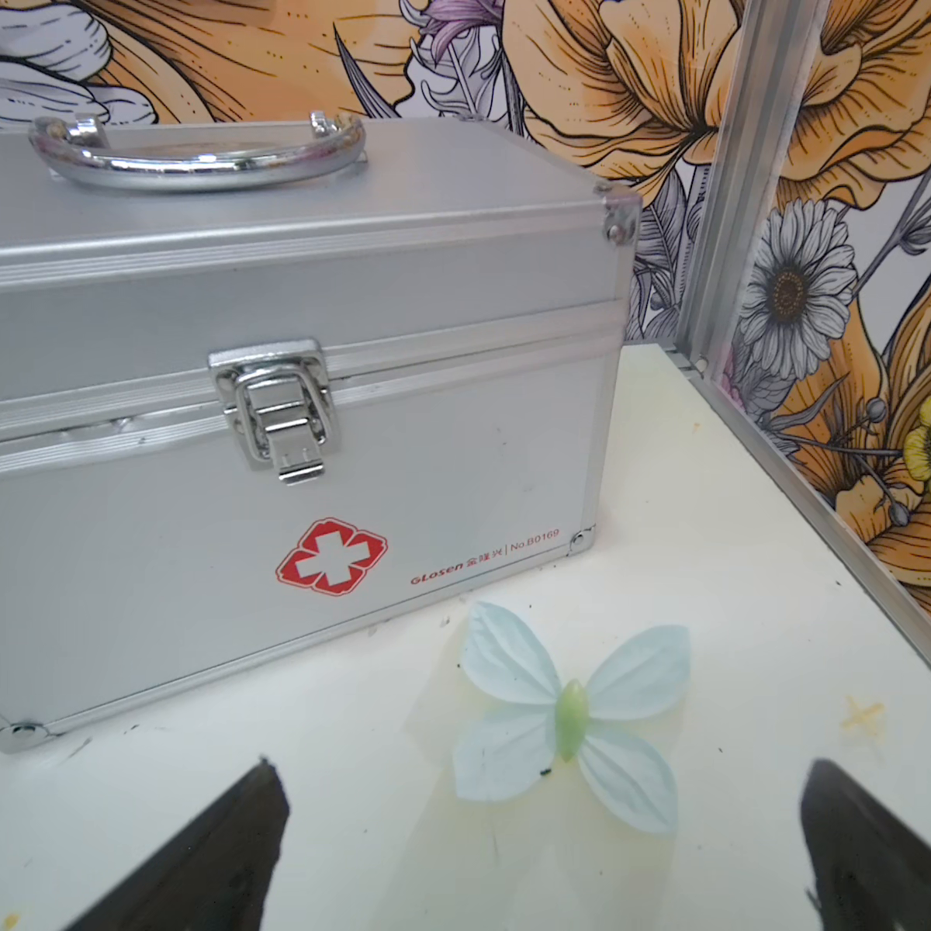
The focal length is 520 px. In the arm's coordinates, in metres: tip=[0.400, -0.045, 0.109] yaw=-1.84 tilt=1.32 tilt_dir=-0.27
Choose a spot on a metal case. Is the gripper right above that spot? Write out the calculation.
Metal case: pixel (185, 428)
Where the gripper would land: below the picture
Error right in the picture ≈ -0.108 m
Error up in the picture ≈ 0.087 m
Picture right, in the arm's axes = (cos(yaw), sin(yaw)) = (cos(-1.84), sin(-1.84)) = (-0.266, -0.964)
Picture up, in the arm's axes = (-sin(yaw), cos(yaw)) = (0.964, -0.266)
Move = error right · picture right + error up · picture up = -0.108 · (-0.266, -0.964) + 0.087 · (0.964, -0.266) = (0.113, 0.081) m
Target = tip + move = (0.400, -0.045) + (0.113, 0.081) = (0.513, 0.036) m
Length of the move = √(0.113² + 0.081²) = 0.139 m
Lined up (within 0.02 m)? 0.139 ≥ 0.02, so no
